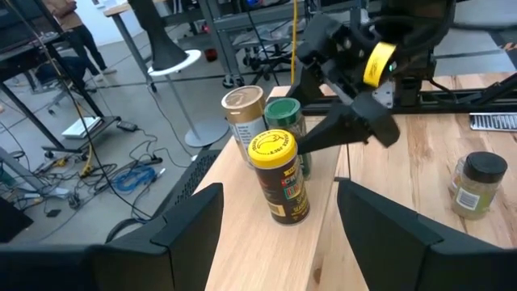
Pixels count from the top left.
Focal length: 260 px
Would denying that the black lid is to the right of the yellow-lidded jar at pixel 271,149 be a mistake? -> yes
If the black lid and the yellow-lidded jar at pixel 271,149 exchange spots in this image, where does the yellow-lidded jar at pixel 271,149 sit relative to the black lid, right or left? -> right
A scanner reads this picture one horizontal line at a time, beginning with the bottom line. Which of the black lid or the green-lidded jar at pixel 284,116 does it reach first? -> the black lid
